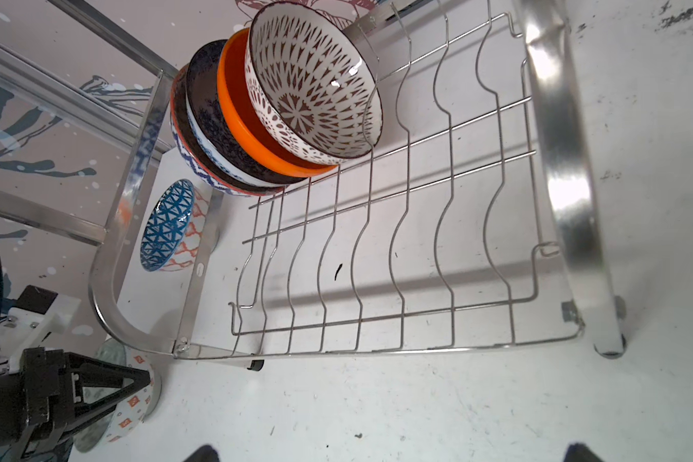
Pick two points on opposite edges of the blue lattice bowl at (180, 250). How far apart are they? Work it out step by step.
Actual size ~ 12.0 cm
Edges: (163, 270), (185, 179)
Apparent size = sqrt((185 - 163)**2 + (270 - 179)**2) = 94 px
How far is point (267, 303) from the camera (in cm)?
37.1
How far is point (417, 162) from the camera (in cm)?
31.5
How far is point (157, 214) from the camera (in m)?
0.471
